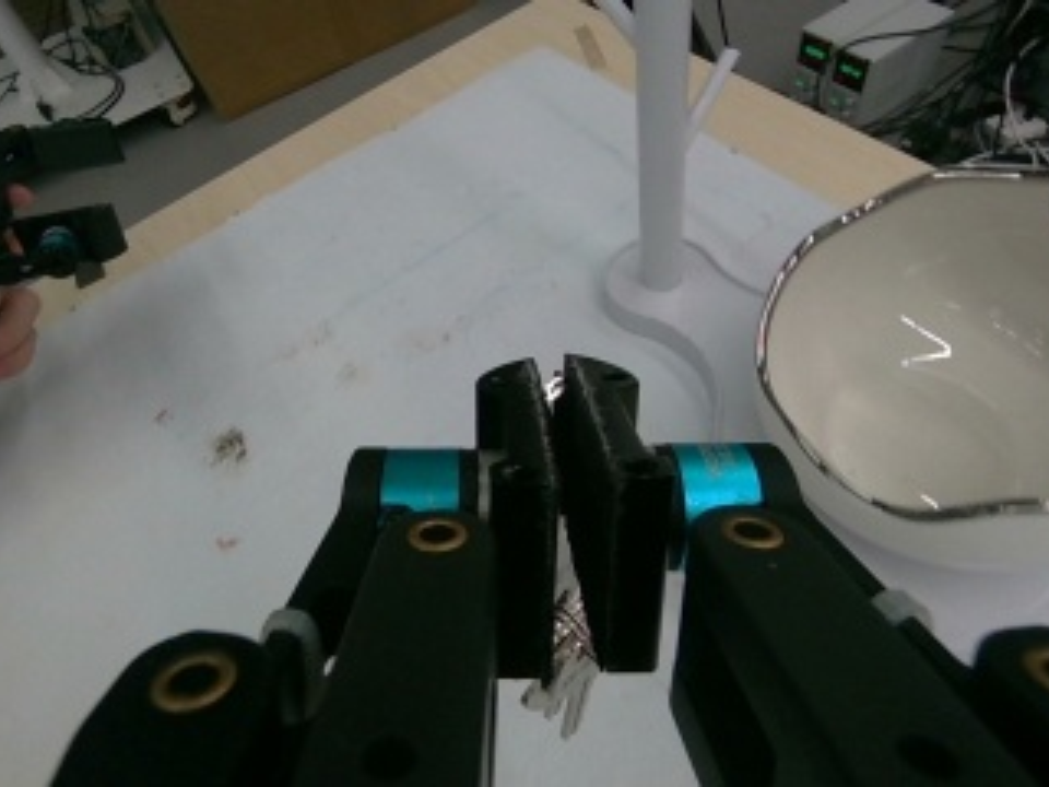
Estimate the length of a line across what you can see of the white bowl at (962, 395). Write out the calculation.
Real size ≈ 13.5 cm
Edge pixels: (962, 165), (962, 565)
Size in pixels = 565 − 165 = 400 px
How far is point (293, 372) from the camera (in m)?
0.396
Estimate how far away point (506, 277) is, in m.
0.406
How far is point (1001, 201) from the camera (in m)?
0.241
